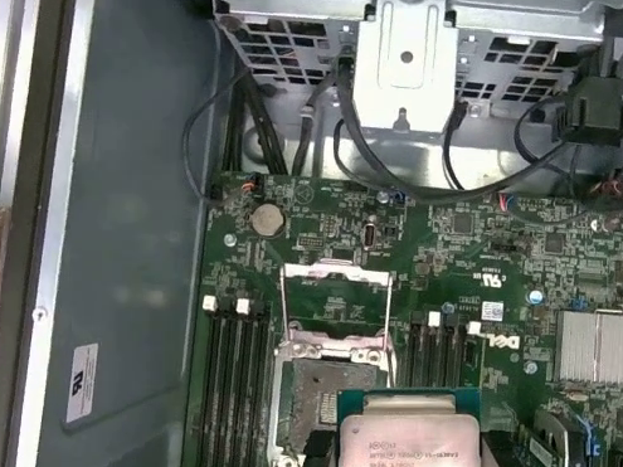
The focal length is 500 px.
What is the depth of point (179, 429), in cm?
30.6
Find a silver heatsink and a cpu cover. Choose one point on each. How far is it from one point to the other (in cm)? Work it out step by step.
Silver heatsink: pixel (597, 345), depth ≈ 30.1 cm
Cpu cover: pixel (340, 271), depth ≈ 31.2 cm
Gap across the image ≈ 16.3 cm
Depth gap = 31.2 - 30.1 = 1.1 cm
Total distance = sqrt(gap across the image^2 + depth gap^2) = sqrt(16.3^2 + 1.1^2) = 16.3 cm
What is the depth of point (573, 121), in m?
0.24
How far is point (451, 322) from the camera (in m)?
0.29
